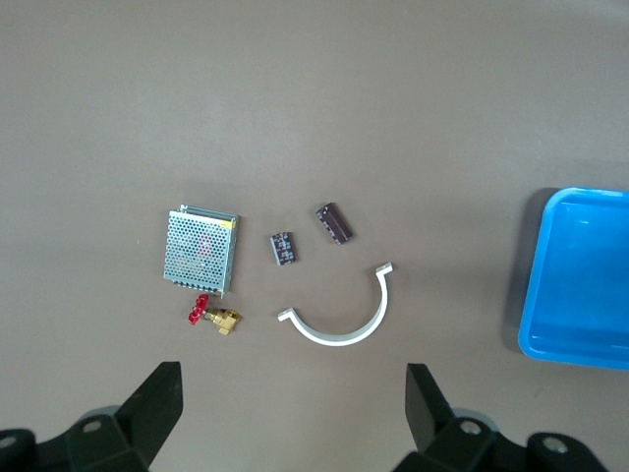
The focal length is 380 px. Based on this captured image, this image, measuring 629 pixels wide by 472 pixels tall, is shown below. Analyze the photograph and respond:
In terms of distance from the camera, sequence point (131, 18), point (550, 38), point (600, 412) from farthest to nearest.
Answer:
point (600, 412) > point (131, 18) > point (550, 38)

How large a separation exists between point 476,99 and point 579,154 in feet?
0.564

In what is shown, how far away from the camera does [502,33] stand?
534mm

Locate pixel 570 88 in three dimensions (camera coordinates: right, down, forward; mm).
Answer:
(361, -217, 539)

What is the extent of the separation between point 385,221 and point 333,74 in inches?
9.21

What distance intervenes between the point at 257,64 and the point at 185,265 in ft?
1.068

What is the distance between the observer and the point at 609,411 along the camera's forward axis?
2.023ft

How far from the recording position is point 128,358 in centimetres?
67.1

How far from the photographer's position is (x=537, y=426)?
0.631 meters

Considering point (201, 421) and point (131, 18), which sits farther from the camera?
point (201, 421)

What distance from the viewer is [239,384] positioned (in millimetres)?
662

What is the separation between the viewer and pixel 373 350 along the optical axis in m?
0.631

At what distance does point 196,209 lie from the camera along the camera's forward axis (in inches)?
23.95

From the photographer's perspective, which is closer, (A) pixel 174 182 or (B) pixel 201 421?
(A) pixel 174 182

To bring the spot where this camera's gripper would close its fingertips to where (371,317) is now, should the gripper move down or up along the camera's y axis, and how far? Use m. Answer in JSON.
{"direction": "down", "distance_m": 0.063}

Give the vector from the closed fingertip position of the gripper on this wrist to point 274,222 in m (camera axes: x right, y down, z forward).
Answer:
(-0.058, -0.090, 0.443)

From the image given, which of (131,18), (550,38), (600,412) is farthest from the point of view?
(600,412)

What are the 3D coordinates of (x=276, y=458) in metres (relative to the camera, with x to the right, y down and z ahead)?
(-0.074, 0.394, 0.682)

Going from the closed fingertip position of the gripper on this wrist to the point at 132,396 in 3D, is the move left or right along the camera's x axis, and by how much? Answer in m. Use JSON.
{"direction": "left", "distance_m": 0.049}

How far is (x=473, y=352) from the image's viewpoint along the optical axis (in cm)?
61.8

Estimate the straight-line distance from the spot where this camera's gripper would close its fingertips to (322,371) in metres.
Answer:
0.507

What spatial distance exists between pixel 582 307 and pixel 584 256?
0.268 feet

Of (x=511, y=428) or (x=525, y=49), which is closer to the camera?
(x=525, y=49)

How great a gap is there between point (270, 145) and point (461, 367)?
472 millimetres

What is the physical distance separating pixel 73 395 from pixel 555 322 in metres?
0.845

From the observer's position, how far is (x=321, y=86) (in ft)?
1.856

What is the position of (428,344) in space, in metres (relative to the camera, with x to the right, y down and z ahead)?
(0.182, 0.171, 0.622)
